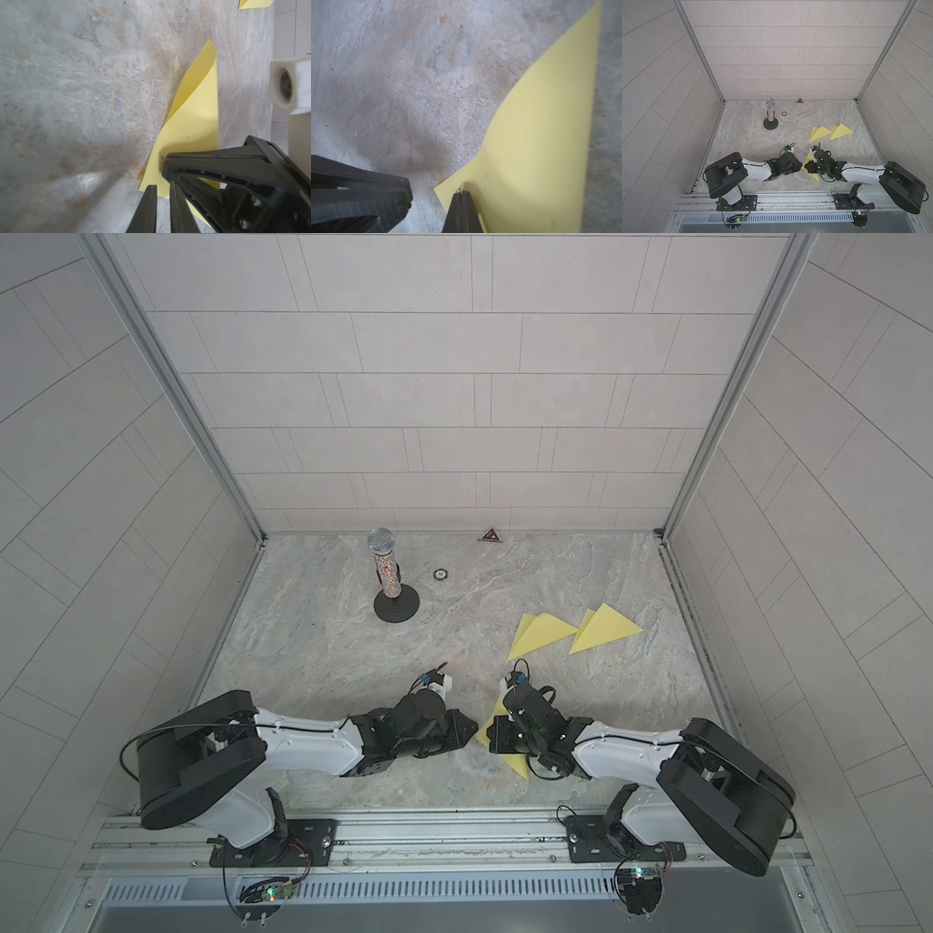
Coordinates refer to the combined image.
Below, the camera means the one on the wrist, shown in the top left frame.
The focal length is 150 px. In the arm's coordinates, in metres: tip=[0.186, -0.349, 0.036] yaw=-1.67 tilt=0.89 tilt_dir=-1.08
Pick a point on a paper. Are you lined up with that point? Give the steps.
Paper: pixel (198, 115)
Going straight down, the gripper lands at: (142, 175)
Error right in the image ≈ 0.056 m
Error up in the image ≈ 0.039 m
Image right, in the arm's axes = (cos(yaw), sin(yaw)) = (cos(-1.67), sin(-1.67)) = (-0.099, -0.995)
Image up, in the arm's axes = (-sin(yaw), cos(yaw)) = (0.995, -0.099)
Move = error right · image right + error up · image up = 0.056 · (-0.099, -0.995) + 0.039 · (0.995, -0.099) = (0.033, -0.060) m
Goal = tip + move = (0.186, -0.349) + (0.033, -0.060) = (0.219, -0.409) m
Distance to move = √(0.033² + (-0.060)²) = 0.068 m
Lined up (within 0.02 m)? 0.068 ≥ 0.02, so no
